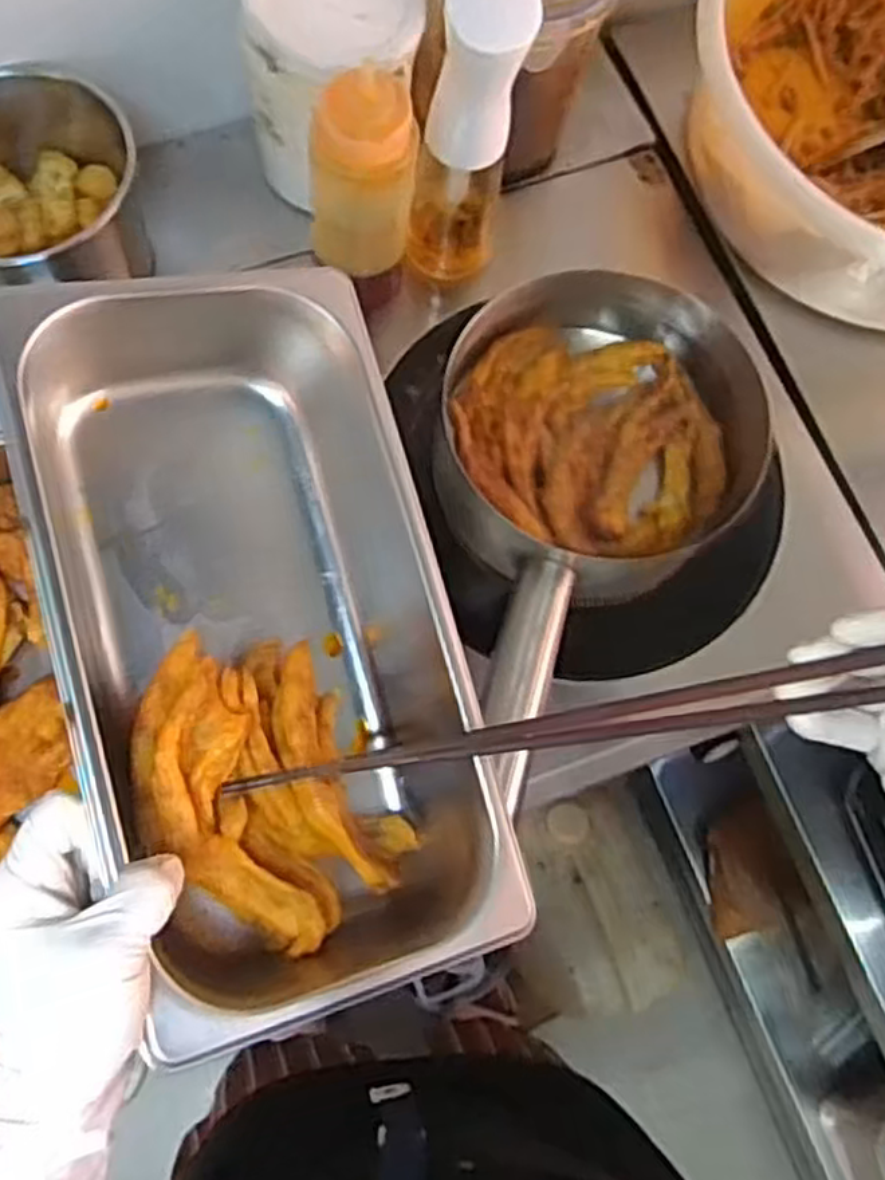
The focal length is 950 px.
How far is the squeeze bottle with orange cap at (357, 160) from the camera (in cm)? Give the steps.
Endpoints: (363, 67), (363, 277)
Real size ≈ 13.5 cm
Apparent size = 277 − 67 = 210 px
Distance = focal length × real size / apparent size = 950 × 13.5 / 210 = 61.1 cm
